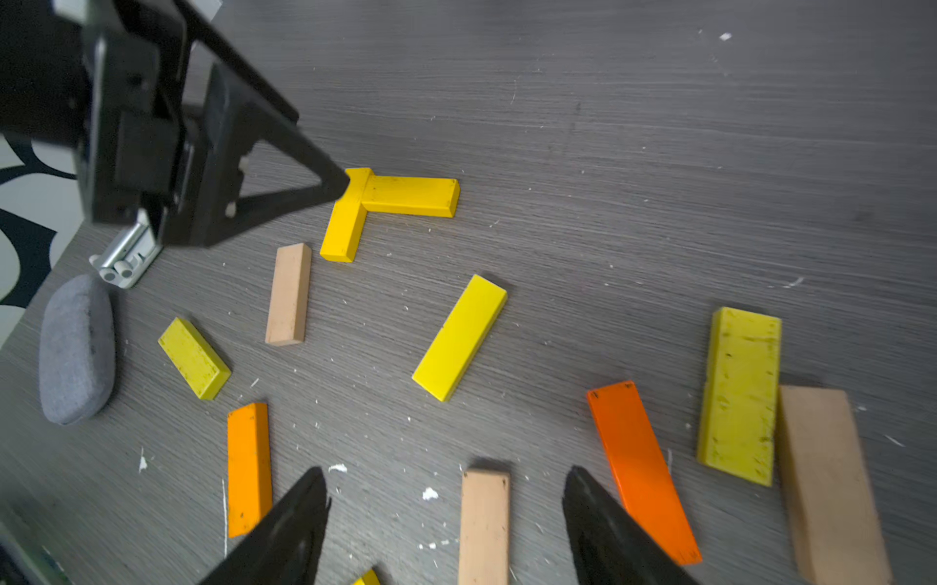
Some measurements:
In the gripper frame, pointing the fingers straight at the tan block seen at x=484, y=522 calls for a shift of 1.8 cm right and 11.9 cm down.
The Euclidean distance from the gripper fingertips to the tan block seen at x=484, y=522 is 13.4 cm.
